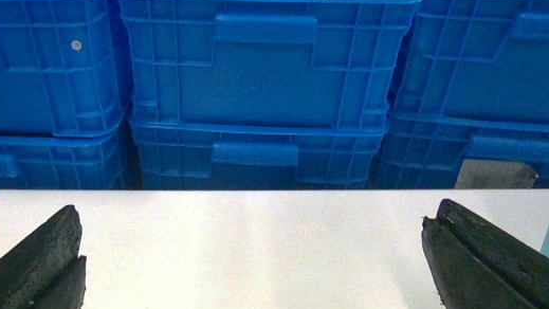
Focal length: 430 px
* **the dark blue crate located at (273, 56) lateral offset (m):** right 0.049
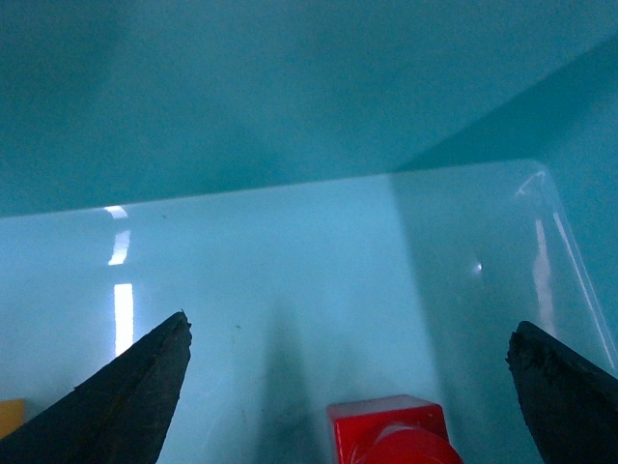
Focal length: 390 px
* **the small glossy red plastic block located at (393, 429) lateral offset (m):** right 0.011
